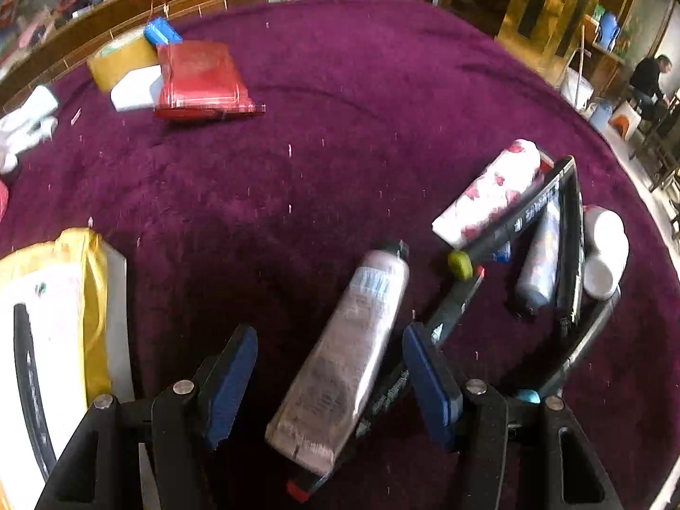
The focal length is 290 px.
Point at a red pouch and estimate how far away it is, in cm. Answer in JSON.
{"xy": [198, 78], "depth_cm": 18.7}
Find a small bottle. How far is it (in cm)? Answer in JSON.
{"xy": [538, 262], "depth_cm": 13.2}
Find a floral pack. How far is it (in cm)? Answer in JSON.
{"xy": [491, 192], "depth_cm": 15.3}
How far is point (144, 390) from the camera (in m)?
0.12
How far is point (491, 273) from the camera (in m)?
0.15
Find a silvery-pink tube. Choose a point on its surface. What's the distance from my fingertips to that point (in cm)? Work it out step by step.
Where the fingertips would meet: at (326, 331), depth ≈ 13.1 cm
Silvery-pink tube: at (342, 356), depth ≈ 11.4 cm
Forward = object depth − fingertip depth = 11.4 − 13.1 = -1.7 cm
Right of the fingertips ≈ 0.7 cm
Down from the fingertips ≈ 0.7 cm
Straight-line distance = √(forward² + right² + down²) = √((-1.7)² + 0.7² + 0.7²) = 2.0 cm
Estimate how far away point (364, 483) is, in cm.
10.3
